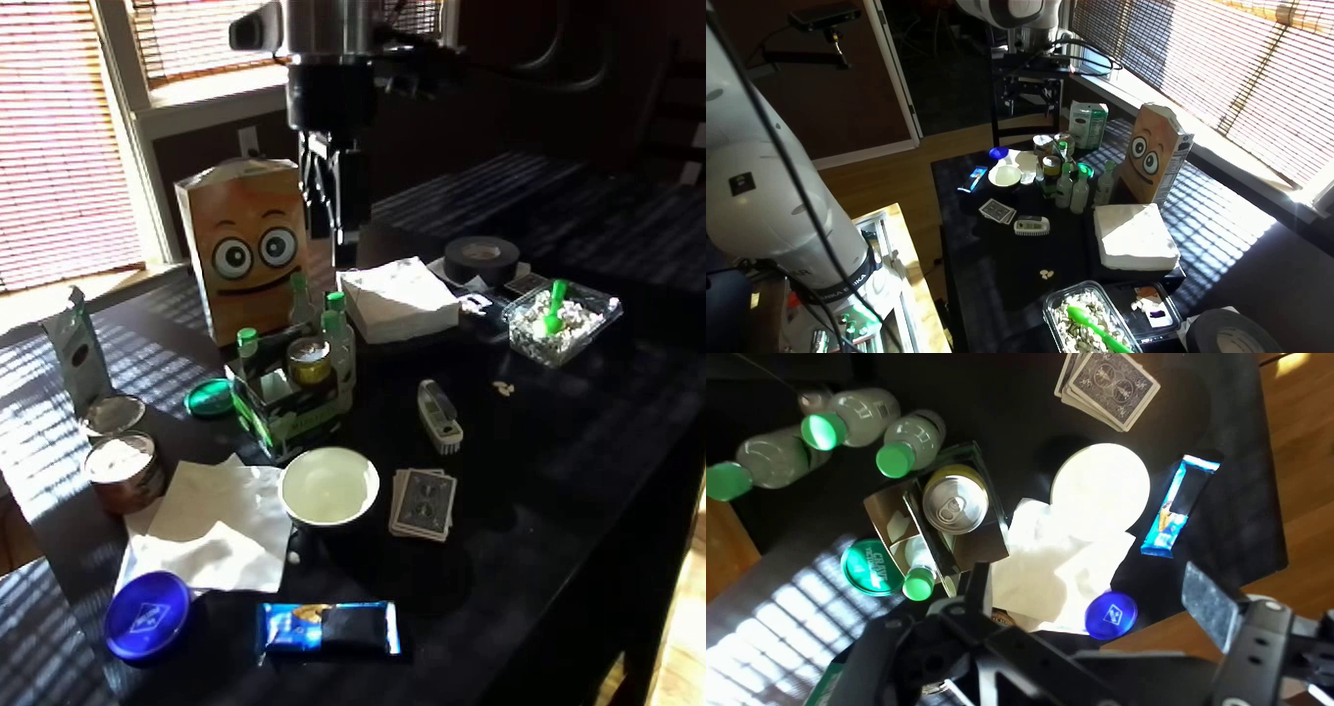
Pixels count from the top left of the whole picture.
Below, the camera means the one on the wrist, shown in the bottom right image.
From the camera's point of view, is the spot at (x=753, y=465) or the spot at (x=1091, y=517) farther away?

The spot at (x=1091, y=517)

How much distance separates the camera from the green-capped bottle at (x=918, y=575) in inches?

12.2 in

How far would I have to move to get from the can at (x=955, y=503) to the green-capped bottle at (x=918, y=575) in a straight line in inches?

2.7 in

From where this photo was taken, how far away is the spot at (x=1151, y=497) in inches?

18.6 in

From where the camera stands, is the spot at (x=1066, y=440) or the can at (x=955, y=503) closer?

The can at (x=955, y=503)

